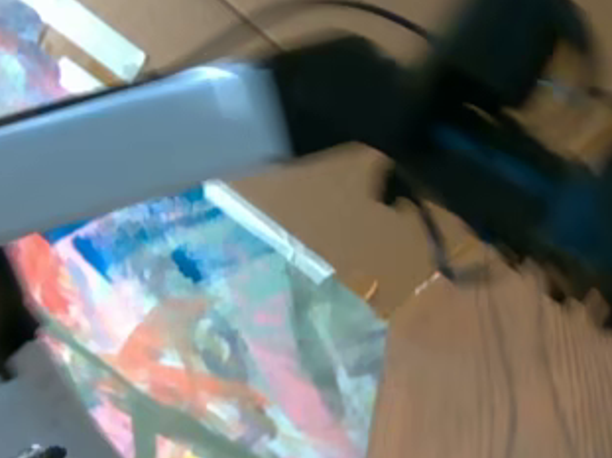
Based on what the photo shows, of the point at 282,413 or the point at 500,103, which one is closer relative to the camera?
the point at 500,103

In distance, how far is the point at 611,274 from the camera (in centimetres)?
24.9

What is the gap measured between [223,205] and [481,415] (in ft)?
1.67

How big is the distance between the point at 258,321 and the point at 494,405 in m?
0.54

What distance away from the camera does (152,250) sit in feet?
3.33

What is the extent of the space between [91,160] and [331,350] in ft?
2.53

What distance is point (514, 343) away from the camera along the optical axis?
1.973ft

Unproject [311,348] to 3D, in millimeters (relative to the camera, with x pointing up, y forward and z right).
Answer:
(-197, 1043, 12)

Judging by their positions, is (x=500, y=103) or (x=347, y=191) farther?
(x=347, y=191)

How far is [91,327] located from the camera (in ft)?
3.70

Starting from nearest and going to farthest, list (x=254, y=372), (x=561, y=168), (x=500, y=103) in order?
(x=561, y=168)
(x=500, y=103)
(x=254, y=372)

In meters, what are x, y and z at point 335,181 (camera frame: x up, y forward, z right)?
(0.063, 0.864, 0.042)

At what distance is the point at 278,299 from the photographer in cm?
100.9

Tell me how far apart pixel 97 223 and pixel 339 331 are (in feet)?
1.35

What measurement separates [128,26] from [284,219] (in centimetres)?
31.9

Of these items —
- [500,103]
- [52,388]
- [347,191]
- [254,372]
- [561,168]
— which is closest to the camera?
[561,168]

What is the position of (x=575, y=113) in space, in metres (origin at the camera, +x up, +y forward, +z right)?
(0.138, 0.740, 0.322)

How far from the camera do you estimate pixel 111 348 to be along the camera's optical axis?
114.5cm

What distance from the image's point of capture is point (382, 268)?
0.91 m

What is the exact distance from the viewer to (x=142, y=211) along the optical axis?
982mm

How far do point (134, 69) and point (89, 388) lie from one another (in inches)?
25.23

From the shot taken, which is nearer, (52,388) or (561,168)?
(561,168)

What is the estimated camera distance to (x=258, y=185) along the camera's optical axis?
89.5cm
